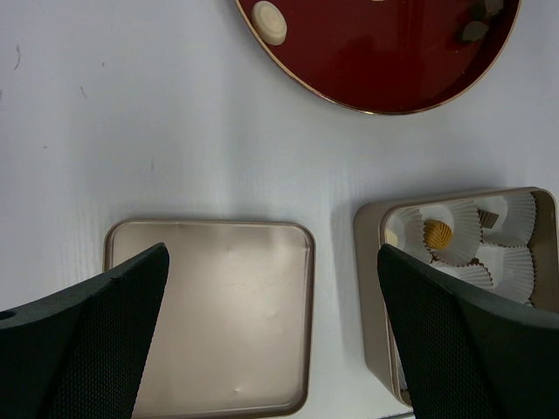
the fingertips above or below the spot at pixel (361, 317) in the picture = above
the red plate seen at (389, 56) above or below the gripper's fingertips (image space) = above
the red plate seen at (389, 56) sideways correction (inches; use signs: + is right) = 4.4
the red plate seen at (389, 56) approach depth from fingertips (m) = 0.250
